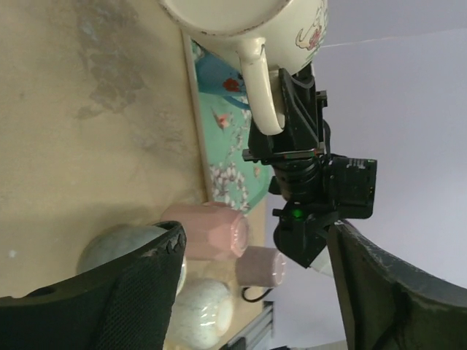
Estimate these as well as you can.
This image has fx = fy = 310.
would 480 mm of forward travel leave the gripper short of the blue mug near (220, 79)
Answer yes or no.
no
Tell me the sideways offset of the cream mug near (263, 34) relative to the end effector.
I'd say 2 mm to the left.
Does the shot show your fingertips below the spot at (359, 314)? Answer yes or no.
No.
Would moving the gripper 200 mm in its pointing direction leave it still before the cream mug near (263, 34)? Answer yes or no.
no
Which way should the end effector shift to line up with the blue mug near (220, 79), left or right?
Left.
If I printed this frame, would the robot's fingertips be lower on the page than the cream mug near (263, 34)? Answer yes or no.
Yes.
